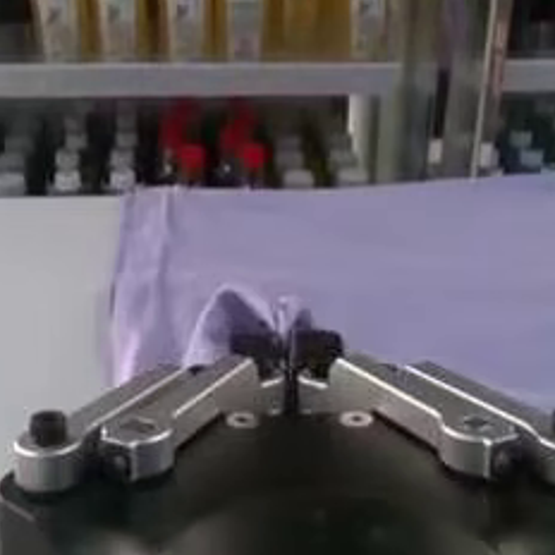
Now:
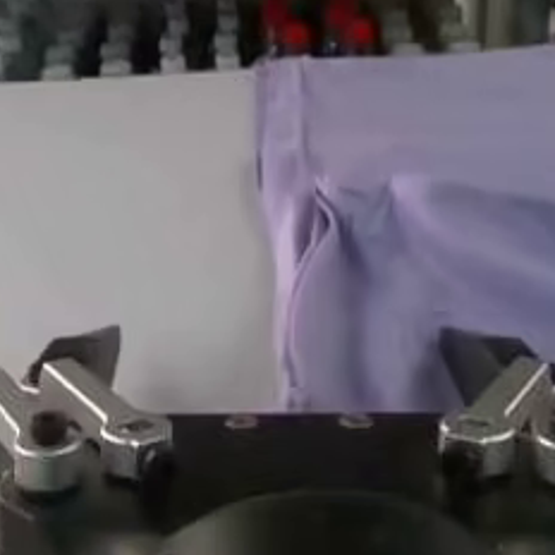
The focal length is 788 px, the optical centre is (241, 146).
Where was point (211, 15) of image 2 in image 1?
[111, 131]
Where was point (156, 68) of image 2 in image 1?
[50, 182]
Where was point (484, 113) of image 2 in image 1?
[340, 247]
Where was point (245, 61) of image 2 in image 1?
[138, 179]
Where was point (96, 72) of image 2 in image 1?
out of view
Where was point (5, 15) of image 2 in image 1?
out of view
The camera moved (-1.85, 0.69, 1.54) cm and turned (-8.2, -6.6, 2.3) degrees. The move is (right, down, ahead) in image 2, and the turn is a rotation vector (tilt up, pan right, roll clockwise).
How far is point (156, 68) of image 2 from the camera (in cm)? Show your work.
Match in image 1: (50, 182)
Lens distortion: small
Without the rotation = (50, 182) rotated by (8.2, 6.6, -2.3) degrees = (143, 75)
Disparity in x = 143 − 156 = -13 px
Pixels from centre = 143 − 241 = -98 px
Depth = (focal length × move right − pixels from centre × move ahead) ÷ disparity = (788 × (-1.85) − (-98) × 1.54) ÷ (-13) = (-1457.8 − (-150.92)) ÷ (-13) = -1306.88 ÷ (-13) = 100.5 cm
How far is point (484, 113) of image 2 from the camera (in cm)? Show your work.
Match in image 1: (340, 247)
Lens distortion: small
Without the rotation = (340, 247) rotated by (8.2, 6.6, -2.3) degrees = (435, 129)
Disparity in x = 435 − 484 = -49 px
Pixels from centre = 435 − 241 = 194 px
Depth = (focal length × move right − pixels from centre × move ahead) ÷ disparity = (788 × (-1.85) − 194 × 1.54) ÷ (-49) = (-1457.8 − 298.76) ÷ (-49) = -1756.56 ÷ (-49) = 35.8 cm
